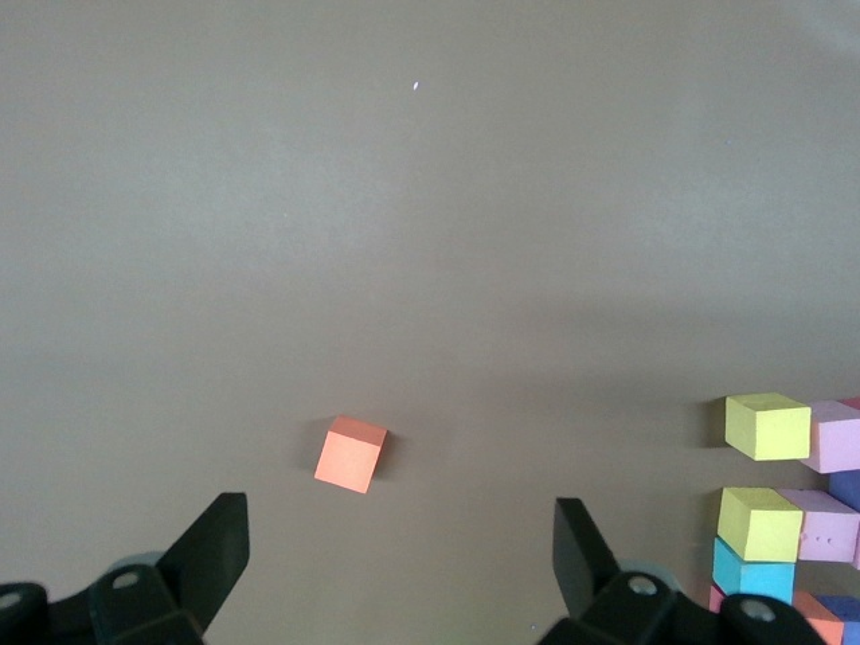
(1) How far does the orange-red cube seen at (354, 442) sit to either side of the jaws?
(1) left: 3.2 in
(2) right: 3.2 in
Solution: (1) left: 3.2 in
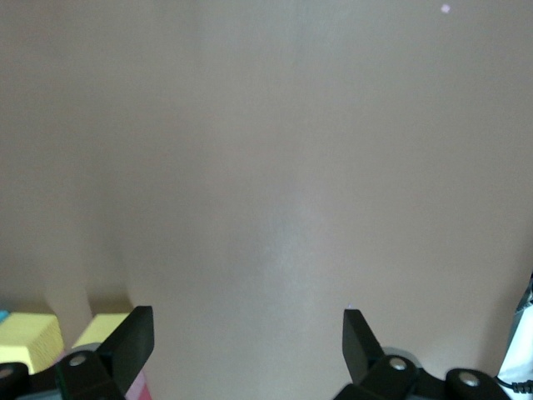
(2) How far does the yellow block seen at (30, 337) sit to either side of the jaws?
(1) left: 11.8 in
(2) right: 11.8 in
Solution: (1) left: 11.8 in
